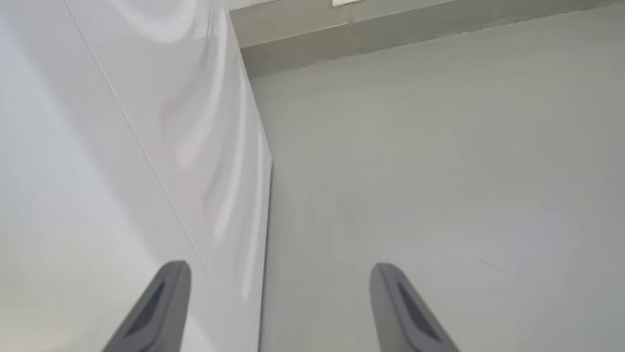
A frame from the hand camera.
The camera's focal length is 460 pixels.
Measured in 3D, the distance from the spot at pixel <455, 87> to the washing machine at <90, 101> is 77.4 cm.
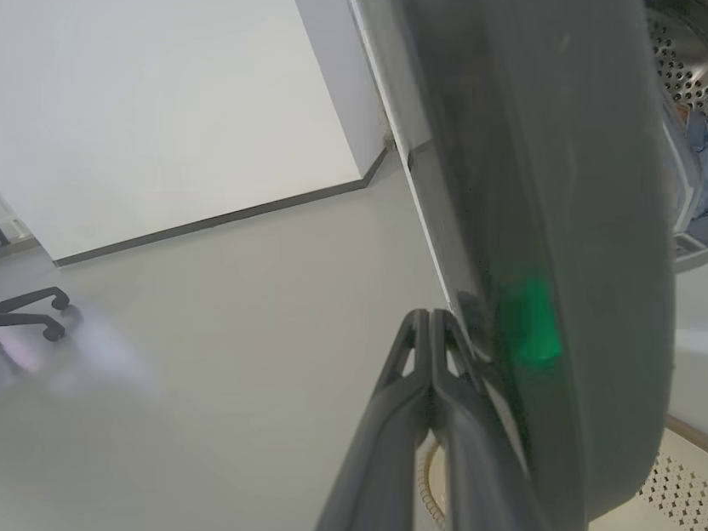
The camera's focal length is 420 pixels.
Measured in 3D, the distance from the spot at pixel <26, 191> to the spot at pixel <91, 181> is 40.8 cm.
